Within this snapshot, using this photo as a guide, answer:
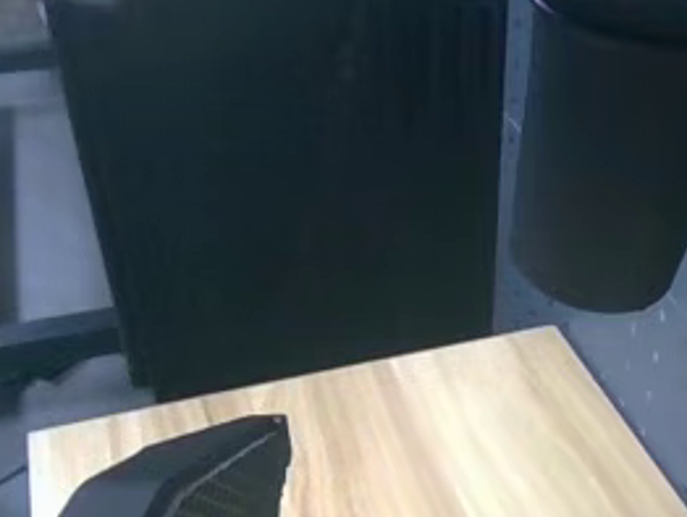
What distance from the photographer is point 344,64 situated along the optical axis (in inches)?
27.95

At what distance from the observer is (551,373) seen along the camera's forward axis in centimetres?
56.9

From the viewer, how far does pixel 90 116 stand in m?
0.747

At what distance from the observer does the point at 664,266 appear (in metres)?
0.334

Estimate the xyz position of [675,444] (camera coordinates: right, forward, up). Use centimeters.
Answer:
(16.0, 47.8, -9.0)

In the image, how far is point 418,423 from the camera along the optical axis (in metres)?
0.542

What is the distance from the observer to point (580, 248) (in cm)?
32.8

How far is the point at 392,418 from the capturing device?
54.7 centimetres

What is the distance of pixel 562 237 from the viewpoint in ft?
1.086

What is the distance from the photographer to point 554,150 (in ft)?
1.055
